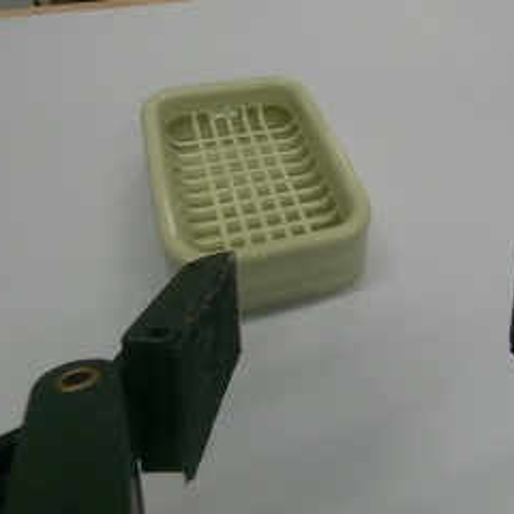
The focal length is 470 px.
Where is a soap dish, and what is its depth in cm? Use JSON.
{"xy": [255, 180], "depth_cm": 22.6}
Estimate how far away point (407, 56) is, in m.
0.339
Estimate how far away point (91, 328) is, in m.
0.183
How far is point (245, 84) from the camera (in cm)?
24.3
